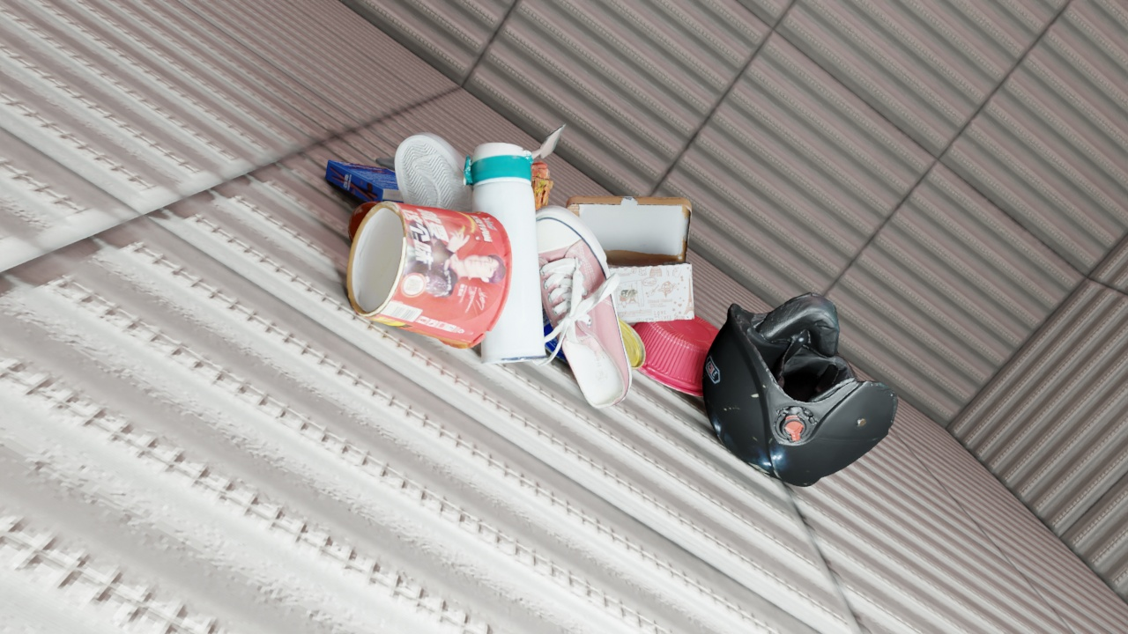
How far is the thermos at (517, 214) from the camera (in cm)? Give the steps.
Opposite edges: (497, 142), (513, 361)
Physical size across the line of sight ~ 22.5 cm
Size in the image = sqrt((513 - 497)**2 + (361 - 142)**2) = 220 px
Focal length ~ 810 px
Depth = focal length * physical size / size in the image = 810 * 22.5 / 220 = 82.8 cm
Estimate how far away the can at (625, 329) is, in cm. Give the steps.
Opposite edges: (543, 334), (643, 343)
Physical size across the line of sight ~ 12.5 cm
Size in the image = sqrt((643 - 543)**2 + (343 - 334)**2) = 100 px
Depth = focal length * physical size / size in the image = 810 * 12.5 / 100 = 101.2 cm
